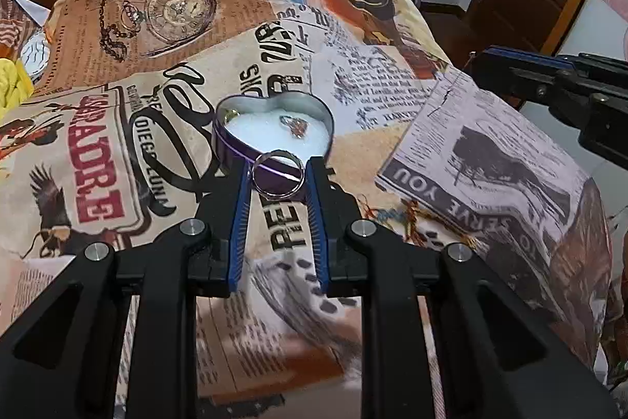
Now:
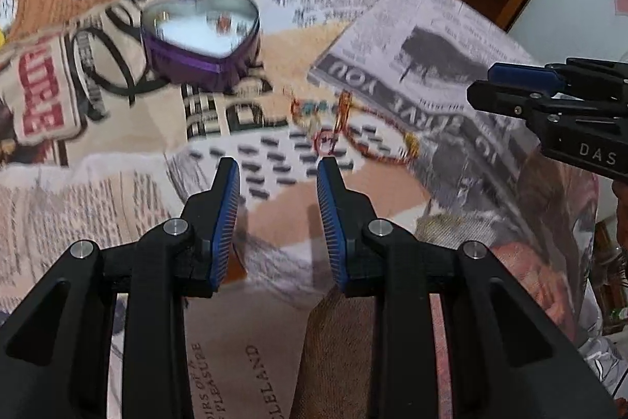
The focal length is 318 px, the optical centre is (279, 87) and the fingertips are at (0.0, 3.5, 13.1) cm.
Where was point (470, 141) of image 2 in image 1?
[515, 239]
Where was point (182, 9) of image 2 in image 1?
[253, 105]
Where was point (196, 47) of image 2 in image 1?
[273, 150]
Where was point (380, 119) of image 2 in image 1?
[441, 223]
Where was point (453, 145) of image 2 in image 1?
[503, 245]
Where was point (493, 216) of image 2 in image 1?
[536, 303]
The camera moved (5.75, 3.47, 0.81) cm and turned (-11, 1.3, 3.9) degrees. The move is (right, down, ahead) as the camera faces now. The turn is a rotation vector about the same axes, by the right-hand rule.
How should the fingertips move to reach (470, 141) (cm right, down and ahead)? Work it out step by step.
Match in image 1: (515, 239)
Lens distortion: too large to triangulate
Depth by eye ≈ 19.7 cm
Right of the camera ≈ 13.7 cm
Down from the camera ≈ 3.9 cm
From the fingertips = (right, down, depth) − fingertips = (13.7, 3.9, 19.7) − (0.0, 3.5, 13.1) = (13.7, 0.4, 6.6) cm
Between the fingers? no
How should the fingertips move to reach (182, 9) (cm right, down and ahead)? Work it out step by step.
Match in image 1: (253, 105)
Lens distortion: too large to triangulate
Depth by eye ≈ 26.9 cm
Right of the camera ≈ -8.7 cm
Down from the camera ≈ -7.0 cm
From the fingertips = (right, down, depth) − fingertips = (-8.7, -7.0, 26.9) − (0.0, 3.5, 13.1) = (-8.7, -10.5, 13.8) cm
Between the fingers? no
